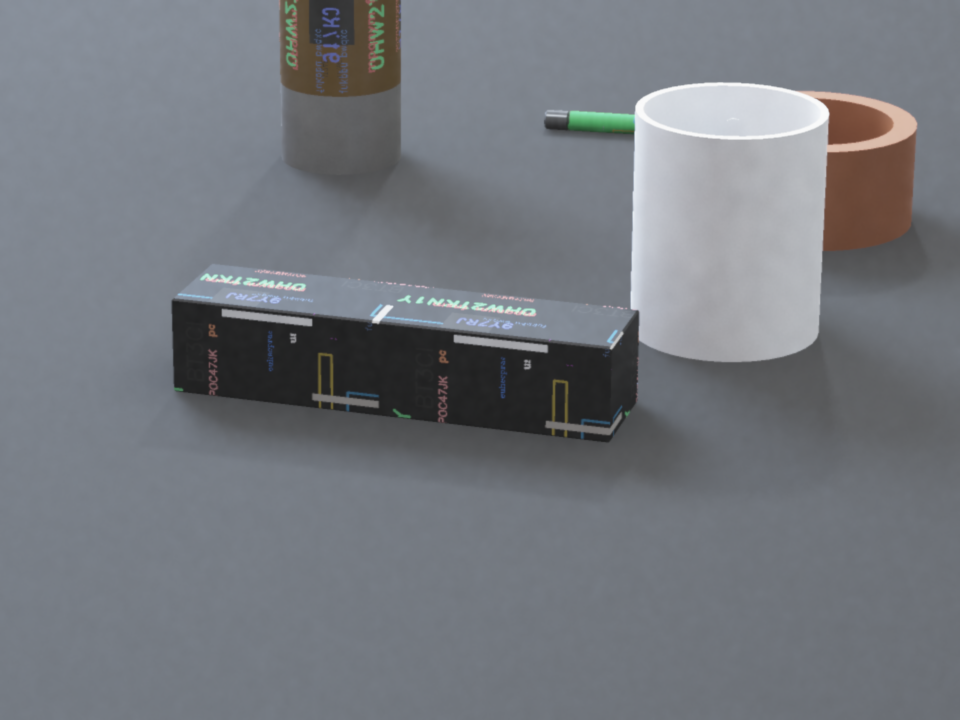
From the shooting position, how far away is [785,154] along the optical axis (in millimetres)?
1363

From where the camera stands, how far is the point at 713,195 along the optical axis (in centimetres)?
136.5

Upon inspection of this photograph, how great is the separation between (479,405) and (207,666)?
23.4 cm

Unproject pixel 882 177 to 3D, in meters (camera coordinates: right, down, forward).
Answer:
(0.186, -0.084, 1.521)

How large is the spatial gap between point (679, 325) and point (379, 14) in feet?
0.97

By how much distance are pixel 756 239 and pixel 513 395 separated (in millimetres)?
135

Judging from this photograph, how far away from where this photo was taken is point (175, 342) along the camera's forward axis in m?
1.35

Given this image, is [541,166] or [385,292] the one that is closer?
[385,292]

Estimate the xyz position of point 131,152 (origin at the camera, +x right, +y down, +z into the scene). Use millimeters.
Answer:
(-175, -104, 1658)

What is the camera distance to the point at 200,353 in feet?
4.41

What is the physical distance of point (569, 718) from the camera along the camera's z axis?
1086 millimetres

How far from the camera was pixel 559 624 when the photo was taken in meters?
1.15

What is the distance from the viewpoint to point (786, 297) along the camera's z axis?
138.8 centimetres

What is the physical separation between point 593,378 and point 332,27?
0.36 metres

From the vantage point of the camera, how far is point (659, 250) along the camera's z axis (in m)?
1.39

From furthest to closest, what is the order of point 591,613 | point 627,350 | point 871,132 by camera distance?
point 871,132
point 627,350
point 591,613

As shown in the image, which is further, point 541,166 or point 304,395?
point 541,166

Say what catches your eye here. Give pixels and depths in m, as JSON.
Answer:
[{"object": "box", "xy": [407, 351], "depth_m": 1.317}]
